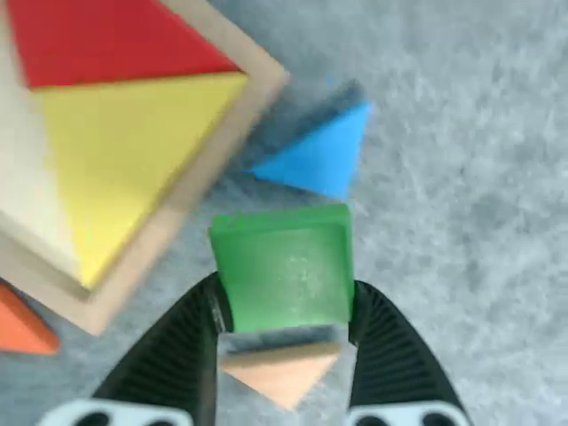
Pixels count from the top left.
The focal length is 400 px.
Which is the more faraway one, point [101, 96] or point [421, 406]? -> point [101, 96]
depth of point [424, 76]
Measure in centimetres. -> approximately 14.0cm
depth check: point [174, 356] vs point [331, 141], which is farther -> point [331, 141]
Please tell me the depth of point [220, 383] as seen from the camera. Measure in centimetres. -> approximately 16.7cm
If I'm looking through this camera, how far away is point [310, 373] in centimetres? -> approximately 15.7cm
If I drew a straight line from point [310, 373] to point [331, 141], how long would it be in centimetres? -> approximately 9.0cm
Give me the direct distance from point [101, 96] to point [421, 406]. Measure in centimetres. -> approximately 12.6cm
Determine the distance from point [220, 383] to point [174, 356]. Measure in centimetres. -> approximately 8.7cm
